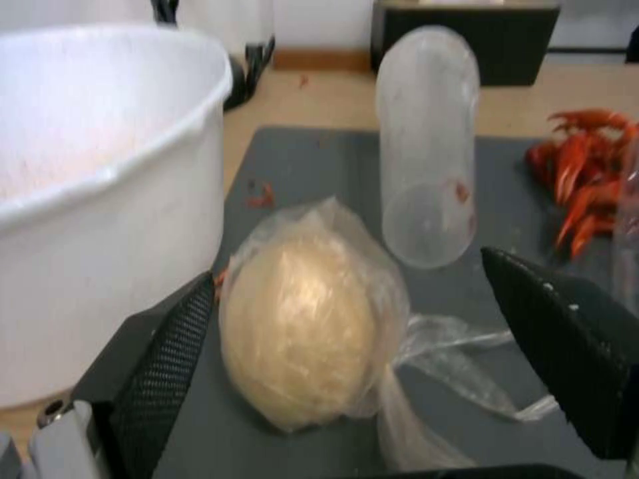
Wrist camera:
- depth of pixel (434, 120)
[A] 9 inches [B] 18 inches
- [A]
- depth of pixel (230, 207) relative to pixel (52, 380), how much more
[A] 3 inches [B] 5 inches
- [B]
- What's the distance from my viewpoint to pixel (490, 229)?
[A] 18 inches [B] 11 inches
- [B]
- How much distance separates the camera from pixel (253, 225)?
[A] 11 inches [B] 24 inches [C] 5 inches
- [A]
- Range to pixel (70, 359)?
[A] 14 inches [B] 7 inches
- [B]
